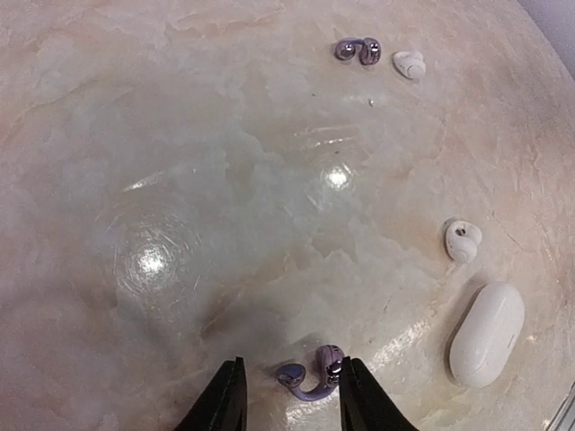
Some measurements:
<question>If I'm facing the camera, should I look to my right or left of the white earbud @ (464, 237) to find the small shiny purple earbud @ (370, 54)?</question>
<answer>right</answer>
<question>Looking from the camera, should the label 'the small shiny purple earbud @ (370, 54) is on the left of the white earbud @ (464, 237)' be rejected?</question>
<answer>no</answer>
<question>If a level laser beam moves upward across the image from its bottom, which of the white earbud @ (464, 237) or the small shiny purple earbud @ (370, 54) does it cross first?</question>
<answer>the white earbud</answer>
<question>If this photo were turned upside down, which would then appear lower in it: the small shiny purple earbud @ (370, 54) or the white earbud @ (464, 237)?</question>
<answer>the small shiny purple earbud</answer>
